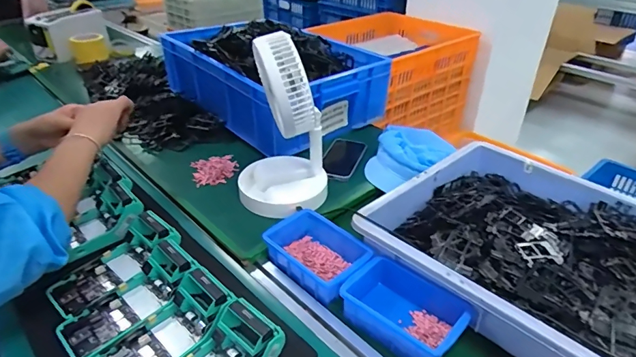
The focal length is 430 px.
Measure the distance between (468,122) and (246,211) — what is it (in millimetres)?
1258

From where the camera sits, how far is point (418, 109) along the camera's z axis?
1459mm

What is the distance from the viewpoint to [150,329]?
0.514 metres

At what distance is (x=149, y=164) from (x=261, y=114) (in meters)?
0.255

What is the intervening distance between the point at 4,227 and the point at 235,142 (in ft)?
1.561

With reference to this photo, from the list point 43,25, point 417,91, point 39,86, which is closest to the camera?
point 43,25

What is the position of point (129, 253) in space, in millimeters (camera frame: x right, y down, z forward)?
(-268, 107, 610)

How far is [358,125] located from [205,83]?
13.51 inches

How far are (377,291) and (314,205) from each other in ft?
0.651

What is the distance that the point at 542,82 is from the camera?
246.0 cm

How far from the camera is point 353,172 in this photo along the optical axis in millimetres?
818

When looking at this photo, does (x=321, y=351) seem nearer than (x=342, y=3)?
Yes

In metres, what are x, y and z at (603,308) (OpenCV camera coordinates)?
(0.330, 0.150, 0.497)

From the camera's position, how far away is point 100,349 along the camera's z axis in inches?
19.08

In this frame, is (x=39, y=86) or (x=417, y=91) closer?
(x=39, y=86)

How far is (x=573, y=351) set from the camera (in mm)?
437

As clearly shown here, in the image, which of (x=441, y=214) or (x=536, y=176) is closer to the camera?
(x=441, y=214)

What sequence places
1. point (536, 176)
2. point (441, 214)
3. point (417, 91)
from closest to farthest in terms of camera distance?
1. point (441, 214)
2. point (536, 176)
3. point (417, 91)

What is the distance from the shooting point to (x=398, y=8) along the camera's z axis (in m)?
1.592

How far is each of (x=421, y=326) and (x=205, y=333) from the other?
0.270 m

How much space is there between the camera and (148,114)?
98.9 centimetres

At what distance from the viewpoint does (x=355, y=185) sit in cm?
82.4

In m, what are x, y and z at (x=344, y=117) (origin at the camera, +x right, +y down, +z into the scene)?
(0.058, -0.131, 0.922)
